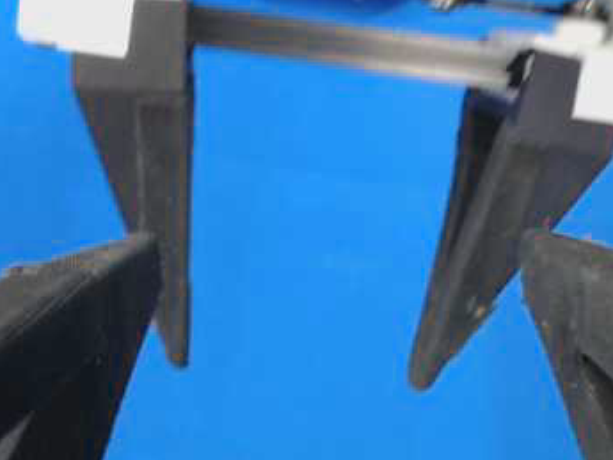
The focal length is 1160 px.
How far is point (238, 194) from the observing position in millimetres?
587

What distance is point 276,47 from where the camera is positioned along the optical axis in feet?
0.79

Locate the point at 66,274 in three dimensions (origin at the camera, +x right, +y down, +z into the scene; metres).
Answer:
(-0.026, 0.005, 0.129)

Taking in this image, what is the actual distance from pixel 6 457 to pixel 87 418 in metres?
0.01

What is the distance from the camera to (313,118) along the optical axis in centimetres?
64.1

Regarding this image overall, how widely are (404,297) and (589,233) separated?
117 mm

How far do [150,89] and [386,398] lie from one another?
30.2 centimetres

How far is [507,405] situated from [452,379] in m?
0.03

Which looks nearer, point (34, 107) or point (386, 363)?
point (386, 363)

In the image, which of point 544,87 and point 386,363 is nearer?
point 544,87

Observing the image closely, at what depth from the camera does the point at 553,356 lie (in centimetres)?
14.4

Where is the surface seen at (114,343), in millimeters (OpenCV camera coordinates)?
(-23, 14, 141)

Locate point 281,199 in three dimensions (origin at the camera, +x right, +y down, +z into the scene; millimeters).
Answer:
(-13, -15, 590)

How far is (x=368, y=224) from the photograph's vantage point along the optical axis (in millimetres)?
584

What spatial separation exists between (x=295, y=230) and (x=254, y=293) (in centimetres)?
5.0

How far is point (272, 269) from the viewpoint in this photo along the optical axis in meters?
0.55

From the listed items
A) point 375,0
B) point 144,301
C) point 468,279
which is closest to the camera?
point 144,301

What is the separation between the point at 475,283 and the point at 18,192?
1.172 feet

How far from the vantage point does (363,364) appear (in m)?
0.52

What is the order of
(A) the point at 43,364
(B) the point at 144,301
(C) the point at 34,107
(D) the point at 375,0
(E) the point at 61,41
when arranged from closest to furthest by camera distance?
(A) the point at 43,364, (B) the point at 144,301, (E) the point at 61,41, (C) the point at 34,107, (D) the point at 375,0

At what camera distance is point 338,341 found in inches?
20.62

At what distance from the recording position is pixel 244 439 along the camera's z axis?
1.564 ft

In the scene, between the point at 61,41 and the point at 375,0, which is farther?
the point at 375,0
